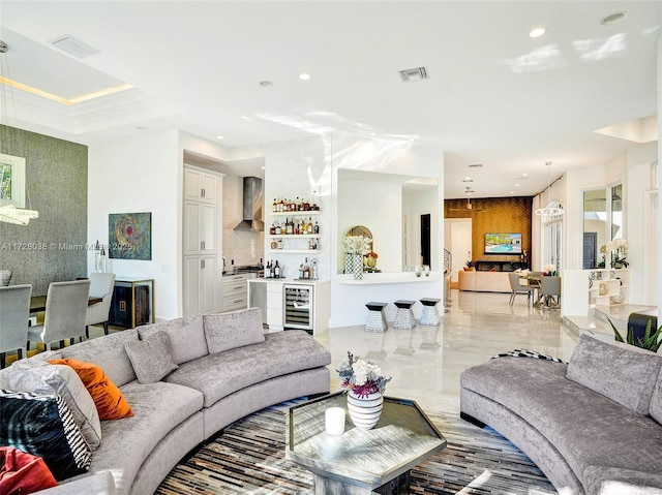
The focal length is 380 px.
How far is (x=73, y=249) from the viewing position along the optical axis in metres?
6.66

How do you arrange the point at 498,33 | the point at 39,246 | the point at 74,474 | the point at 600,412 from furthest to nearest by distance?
the point at 39,246 → the point at 498,33 → the point at 600,412 → the point at 74,474

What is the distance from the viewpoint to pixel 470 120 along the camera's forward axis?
5.53 m

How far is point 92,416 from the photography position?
1.91m

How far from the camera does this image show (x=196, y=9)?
2.97 metres

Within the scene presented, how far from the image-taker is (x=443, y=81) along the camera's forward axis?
4.23 meters

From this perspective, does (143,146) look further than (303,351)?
Yes

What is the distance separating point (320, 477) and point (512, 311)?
25.1 ft

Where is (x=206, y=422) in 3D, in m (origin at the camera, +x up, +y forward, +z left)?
(-1.20, 2.61, 0.86)

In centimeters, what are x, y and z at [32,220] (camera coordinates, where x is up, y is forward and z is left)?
(42, 597, 468)

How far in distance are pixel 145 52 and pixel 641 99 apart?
5.76 m

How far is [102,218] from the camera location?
6.79 m

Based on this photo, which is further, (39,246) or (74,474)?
(39,246)

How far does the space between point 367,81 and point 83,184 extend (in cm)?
555

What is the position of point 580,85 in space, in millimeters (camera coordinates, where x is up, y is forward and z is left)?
(1855, 4348, -2854)

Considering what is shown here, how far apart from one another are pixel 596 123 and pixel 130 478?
6897 mm

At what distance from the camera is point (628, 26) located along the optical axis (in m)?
3.19

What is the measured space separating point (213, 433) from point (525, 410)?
211 centimetres

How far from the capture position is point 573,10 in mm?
2977

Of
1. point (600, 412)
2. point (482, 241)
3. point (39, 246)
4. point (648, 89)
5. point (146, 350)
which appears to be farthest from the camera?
point (482, 241)

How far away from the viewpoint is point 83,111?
5.98 m

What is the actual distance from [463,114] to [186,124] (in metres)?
4.10
